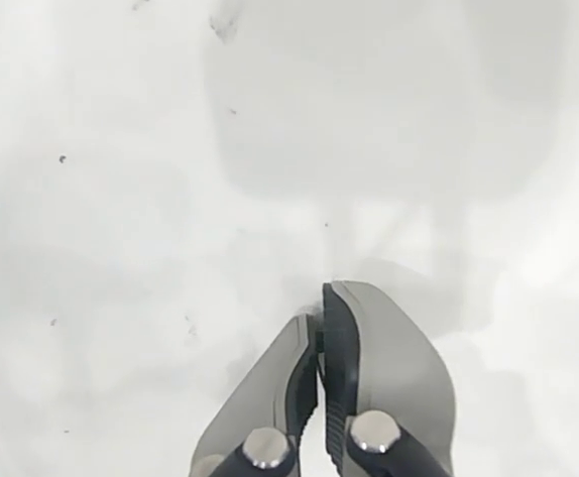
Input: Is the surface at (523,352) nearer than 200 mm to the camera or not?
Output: Yes
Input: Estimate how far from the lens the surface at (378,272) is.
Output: Somewhere near 116 mm.
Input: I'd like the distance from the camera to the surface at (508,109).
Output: I'd estimate 97 mm.
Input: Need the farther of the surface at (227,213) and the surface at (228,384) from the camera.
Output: The surface at (228,384).
